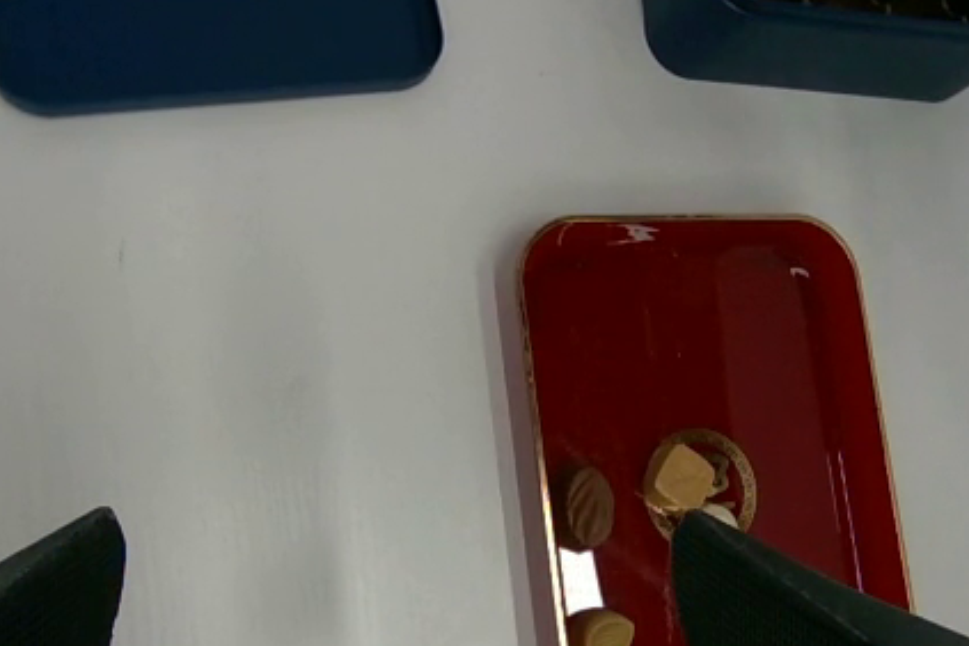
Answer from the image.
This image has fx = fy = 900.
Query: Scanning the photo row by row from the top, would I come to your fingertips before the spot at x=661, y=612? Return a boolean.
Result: True.
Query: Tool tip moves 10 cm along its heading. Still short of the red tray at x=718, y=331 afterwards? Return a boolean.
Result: true
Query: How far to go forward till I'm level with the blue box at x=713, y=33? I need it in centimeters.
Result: 29.9 cm ahead.
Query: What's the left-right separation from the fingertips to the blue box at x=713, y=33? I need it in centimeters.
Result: 13.5 cm to the right, roughly.
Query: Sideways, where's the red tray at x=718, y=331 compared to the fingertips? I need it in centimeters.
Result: About 14.1 cm to the right.
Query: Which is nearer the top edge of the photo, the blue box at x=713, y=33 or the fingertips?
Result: The blue box at x=713, y=33 is nearer the top of the photo than the fingertips.
